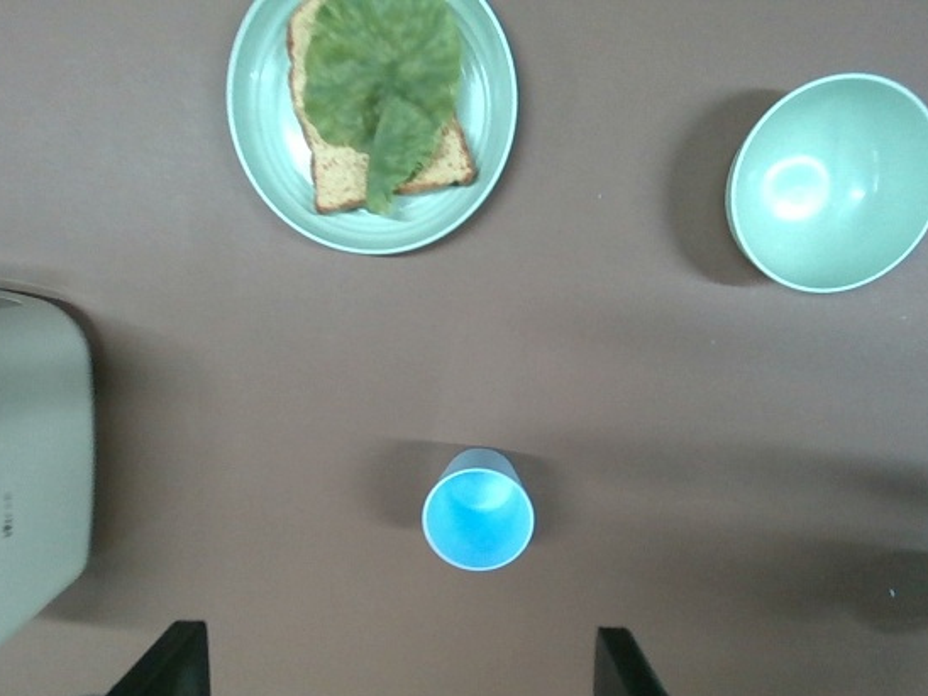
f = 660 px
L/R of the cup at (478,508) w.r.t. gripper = right
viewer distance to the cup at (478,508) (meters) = 0.54
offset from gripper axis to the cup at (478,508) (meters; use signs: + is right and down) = 0.04, 0.05
